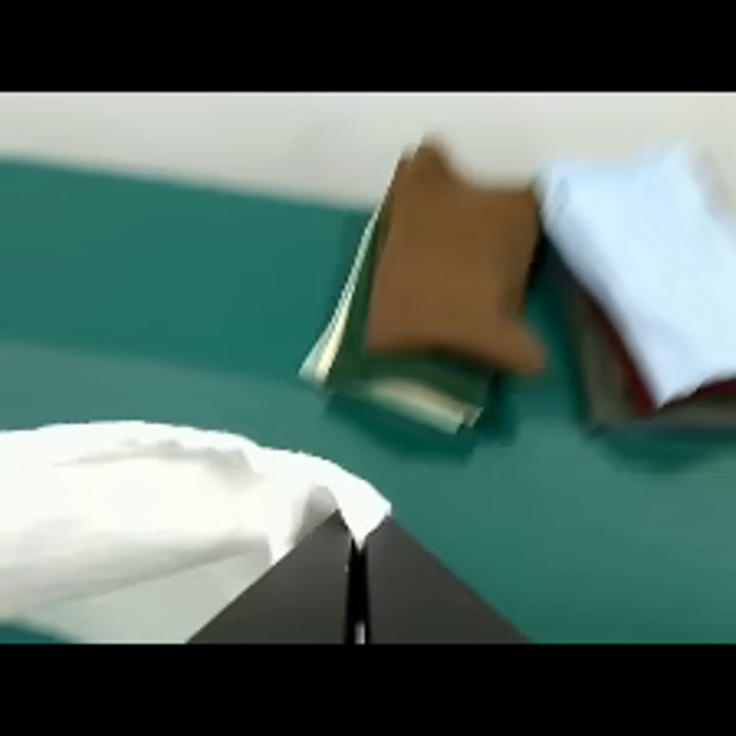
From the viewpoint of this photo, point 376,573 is 5 in away.
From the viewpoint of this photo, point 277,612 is 4 in away.
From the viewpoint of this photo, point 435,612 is 4 in away.
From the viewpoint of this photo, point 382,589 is 5 in away.
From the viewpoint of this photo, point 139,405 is 31 in away.
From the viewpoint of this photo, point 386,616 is 5 in away.
